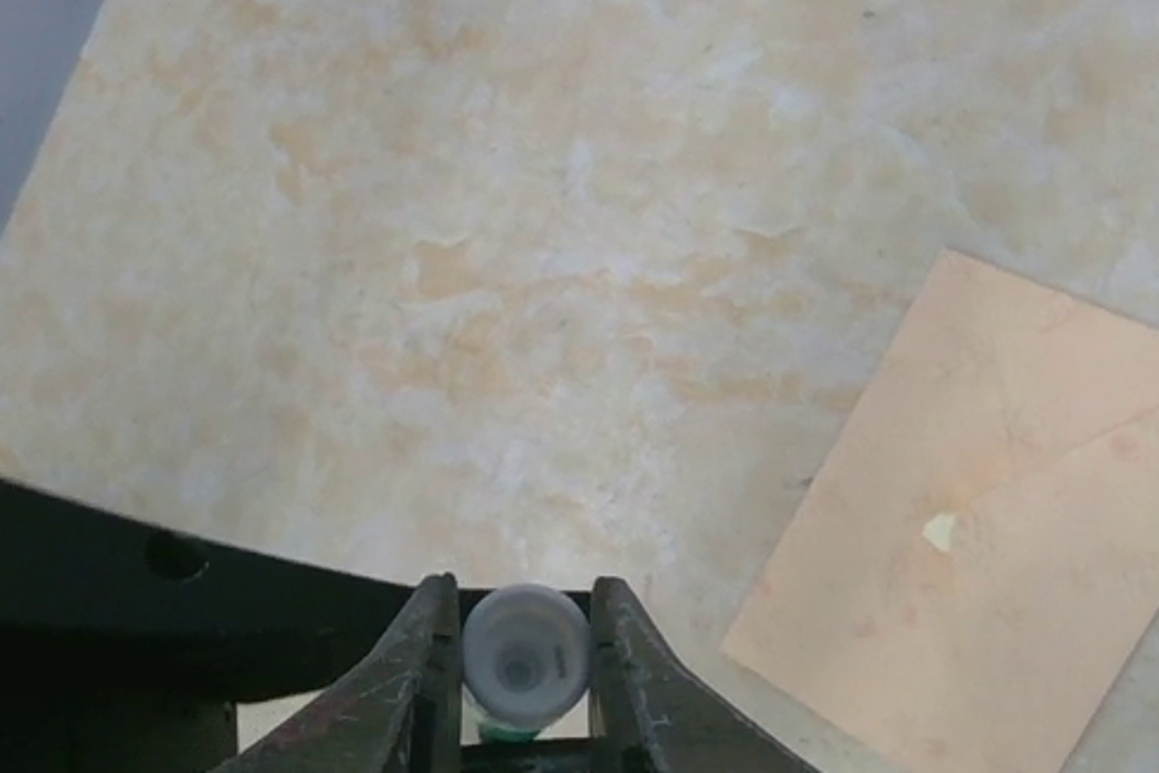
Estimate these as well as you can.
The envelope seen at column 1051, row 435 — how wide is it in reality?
It's about 4.4 inches across.
